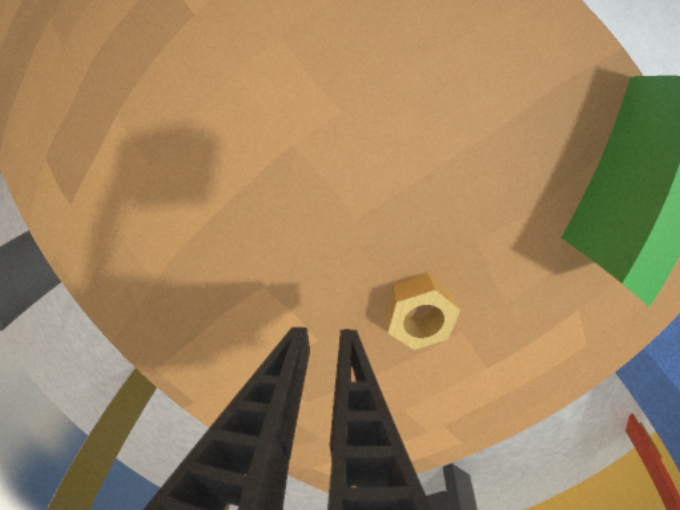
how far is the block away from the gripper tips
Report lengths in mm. 126 mm
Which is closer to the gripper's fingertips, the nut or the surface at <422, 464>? The nut
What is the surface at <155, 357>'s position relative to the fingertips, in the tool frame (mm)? Left by 119 mm, then down by 62 mm, then forward by 33 mm
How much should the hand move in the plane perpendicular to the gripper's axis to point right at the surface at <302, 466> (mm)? Left by 36 mm, then down by 181 mm
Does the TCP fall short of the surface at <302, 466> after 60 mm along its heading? Nope
